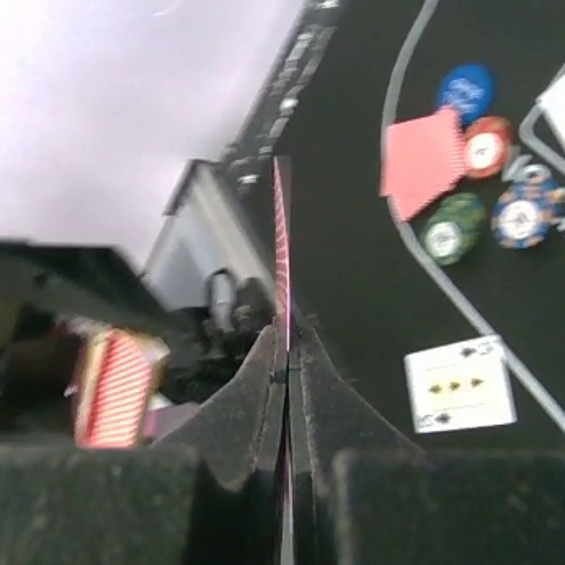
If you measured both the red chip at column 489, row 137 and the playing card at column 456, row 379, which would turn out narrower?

red chip

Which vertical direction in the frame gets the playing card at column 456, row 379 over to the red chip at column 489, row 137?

up

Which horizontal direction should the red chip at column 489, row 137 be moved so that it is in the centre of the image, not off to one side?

left

